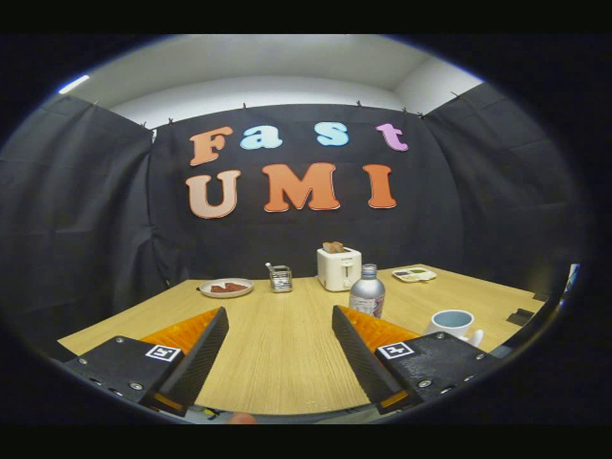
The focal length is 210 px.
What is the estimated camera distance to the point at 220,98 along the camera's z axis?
0.931 m

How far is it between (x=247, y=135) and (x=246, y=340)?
97.8 cm

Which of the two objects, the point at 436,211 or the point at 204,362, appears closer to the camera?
the point at 204,362

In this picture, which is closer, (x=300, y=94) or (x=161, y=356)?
(x=161, y=356)

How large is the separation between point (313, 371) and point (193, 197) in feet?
3.185

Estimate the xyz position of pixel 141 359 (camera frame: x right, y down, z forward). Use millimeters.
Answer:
(-66, 64, 49)

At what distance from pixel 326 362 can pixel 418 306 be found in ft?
1.022

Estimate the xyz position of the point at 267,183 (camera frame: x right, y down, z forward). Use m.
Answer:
(-0.169, -0.242, 0.914)

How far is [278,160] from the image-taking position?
912 mm

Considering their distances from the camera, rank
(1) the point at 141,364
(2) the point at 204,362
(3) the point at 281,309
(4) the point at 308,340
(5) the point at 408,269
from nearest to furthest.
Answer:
1. (1) the point at 141,364
2. (2) the point at 204,362
3. (4) the point at 308,340
4. (3) the point at 281,309
5. (5) the point at 408,269

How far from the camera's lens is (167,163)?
891mm

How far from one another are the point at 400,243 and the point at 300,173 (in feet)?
1.960

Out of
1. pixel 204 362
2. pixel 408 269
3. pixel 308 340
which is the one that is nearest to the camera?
pixel 204 362

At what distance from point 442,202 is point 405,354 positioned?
109.2 cm

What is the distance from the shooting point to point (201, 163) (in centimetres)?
90.3

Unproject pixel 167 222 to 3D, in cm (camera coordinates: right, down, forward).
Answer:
(-69.6, -4.7, 89.6)

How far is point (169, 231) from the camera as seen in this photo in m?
0.901

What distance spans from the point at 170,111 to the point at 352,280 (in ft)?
4.829

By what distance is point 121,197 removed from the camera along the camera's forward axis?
2.313 feet

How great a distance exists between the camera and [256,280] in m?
0.853

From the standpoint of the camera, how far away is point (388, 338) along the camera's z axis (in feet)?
0.308

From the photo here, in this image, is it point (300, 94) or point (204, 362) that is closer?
point (204, 362)

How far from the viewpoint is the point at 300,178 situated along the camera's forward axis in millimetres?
916
